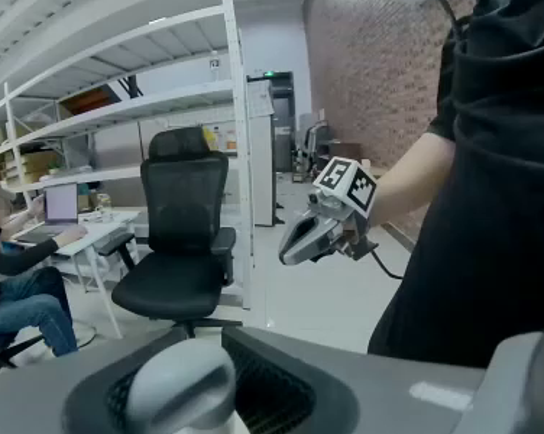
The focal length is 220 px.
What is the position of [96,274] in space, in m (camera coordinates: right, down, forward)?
(-0.878, 0.300, 0.848)

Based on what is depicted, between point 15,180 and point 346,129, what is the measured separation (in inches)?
199.13

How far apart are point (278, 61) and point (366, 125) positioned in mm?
3825

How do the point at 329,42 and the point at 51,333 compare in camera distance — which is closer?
the point at 51,333

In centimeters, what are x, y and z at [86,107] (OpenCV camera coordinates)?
(-334.0, -221.0, 290.1)

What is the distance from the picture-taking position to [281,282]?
5.955 ft

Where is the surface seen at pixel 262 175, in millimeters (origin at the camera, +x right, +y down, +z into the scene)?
(-105, -505, 2701)

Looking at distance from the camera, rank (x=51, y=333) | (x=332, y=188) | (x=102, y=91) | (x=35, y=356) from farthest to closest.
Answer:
(x=102, y=91) → (x=35, y=356) → (x=51, y=333) → (x=332, y=188)

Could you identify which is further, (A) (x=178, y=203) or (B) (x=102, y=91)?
(B) (x=102, y=91)

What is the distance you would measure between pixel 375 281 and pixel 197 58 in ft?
7.718

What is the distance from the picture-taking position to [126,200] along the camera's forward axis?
2.766m

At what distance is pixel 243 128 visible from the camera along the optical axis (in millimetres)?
1106

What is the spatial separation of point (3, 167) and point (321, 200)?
2.900 metres

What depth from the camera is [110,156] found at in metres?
2.649

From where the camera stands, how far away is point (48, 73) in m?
0.856

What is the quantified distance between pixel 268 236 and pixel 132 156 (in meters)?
2.251

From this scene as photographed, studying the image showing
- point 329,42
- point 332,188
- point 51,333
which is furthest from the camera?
point 329,42

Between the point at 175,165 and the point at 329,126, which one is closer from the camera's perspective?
the point at 175,165

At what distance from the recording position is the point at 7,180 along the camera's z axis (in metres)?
1.138

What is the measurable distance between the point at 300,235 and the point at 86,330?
1.600 metres

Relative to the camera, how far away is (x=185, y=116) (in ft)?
8.376

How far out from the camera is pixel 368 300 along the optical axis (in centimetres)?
166.3

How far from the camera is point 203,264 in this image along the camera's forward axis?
1.079 meters
